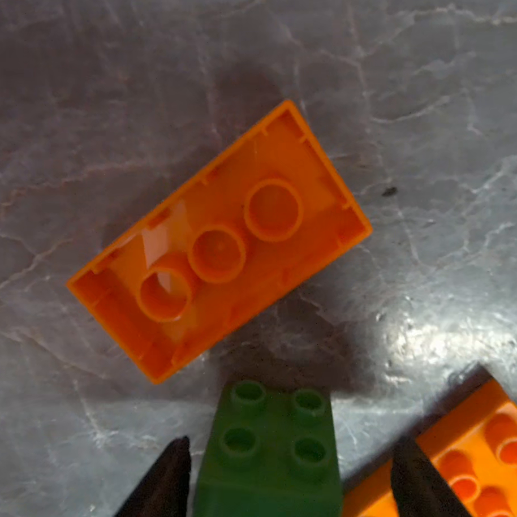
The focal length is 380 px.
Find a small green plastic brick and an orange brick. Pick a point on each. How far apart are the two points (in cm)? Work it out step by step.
Small green plastic brick: pixel (267, 503), depth ≈ 8.0 cm
Orange brick: pixel (255, 224), depth ≈ 8.5 cm
Gap in the image plane ≈ 5.5 cm
Depth gap = 8.5 - 8.0 = 0.5 cm
Total distance = sqrt(gap in the image plane^2 + depth gap^2) = sqrt(5.5^2 + 0.5^2) = 5.5 cm
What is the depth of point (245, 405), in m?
0.097
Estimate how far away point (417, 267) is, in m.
0.100
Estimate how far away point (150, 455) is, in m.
0.118
